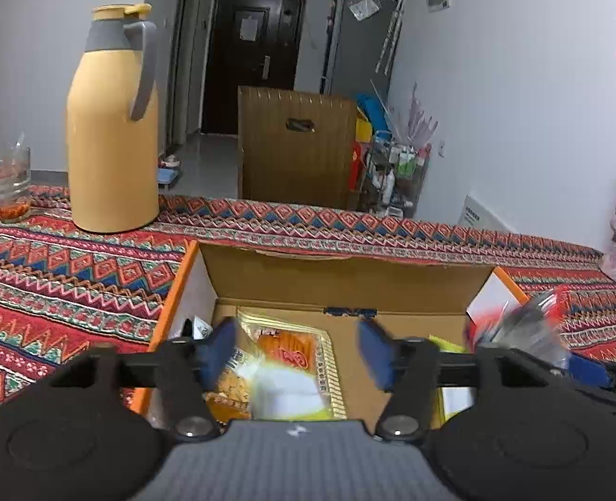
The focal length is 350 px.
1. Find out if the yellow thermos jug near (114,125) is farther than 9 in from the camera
Yes.
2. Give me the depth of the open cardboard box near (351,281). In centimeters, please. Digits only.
35.2
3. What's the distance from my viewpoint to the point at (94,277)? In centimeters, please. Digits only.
34.5
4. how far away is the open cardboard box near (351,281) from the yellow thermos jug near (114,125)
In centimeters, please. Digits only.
34.2
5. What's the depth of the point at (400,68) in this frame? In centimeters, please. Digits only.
246.9
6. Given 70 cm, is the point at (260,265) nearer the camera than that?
Yes.
